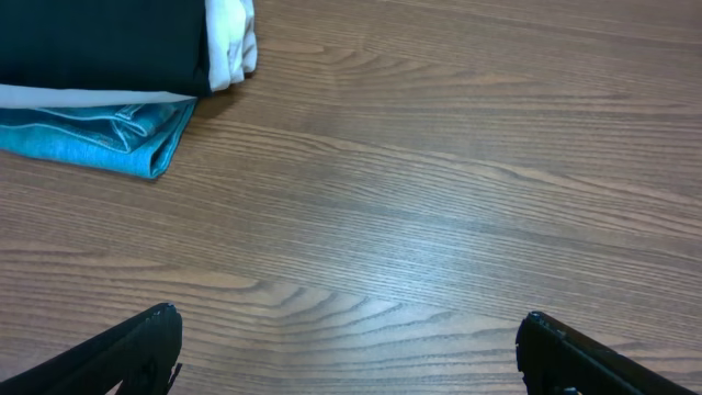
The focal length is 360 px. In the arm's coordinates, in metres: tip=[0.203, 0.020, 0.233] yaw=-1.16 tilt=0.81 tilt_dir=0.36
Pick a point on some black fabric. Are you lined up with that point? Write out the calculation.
Black fabric: at (79, 44)
Where the gripper would land, going straight down: (334, 329)
Error right in the picture ≈ -0.198 m
Error up in the picture ≈ 0.195 m
Picture right, in the arm's axes = (cos(yaw), sin(yaw)) = (cos(-1.16), sin(-1.16)) = (0.399, -0.917)
Picture up, in the arm's axes = (-sin(yaw), cos(yaw)) = (0.917, 0.399)
Move = error right × picture right + error up × picture up = -0.198 × (0.399, -0.917) + 0.195 × (0.917, 0.399) = (0.100, 0.259) m
Goal = tip + move = (0.203, 0.020) + (0.100, 0.259) = (0.303, 0.279) m
Length of the move = √(0.100² + 0.259²) = 0.278 m
Lined up (within 0.02 m)? 0.278 ≥ 0.02, so no
